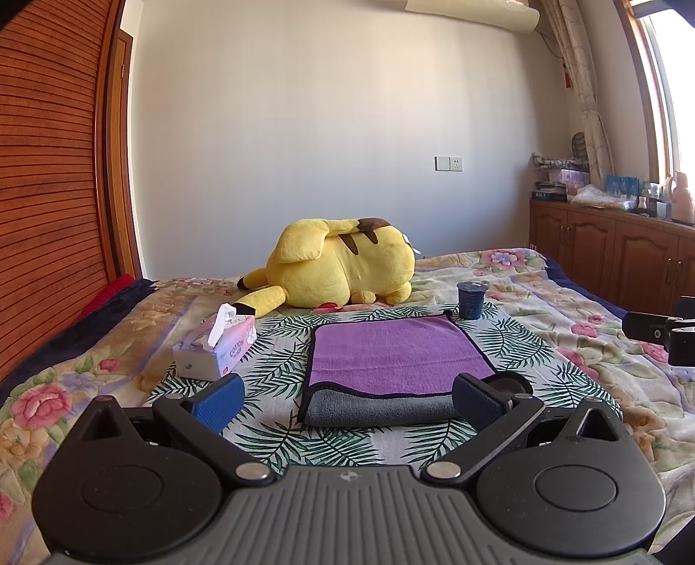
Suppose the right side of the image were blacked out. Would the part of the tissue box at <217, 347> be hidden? no
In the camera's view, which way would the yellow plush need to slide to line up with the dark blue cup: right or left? right
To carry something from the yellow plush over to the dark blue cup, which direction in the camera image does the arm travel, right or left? right
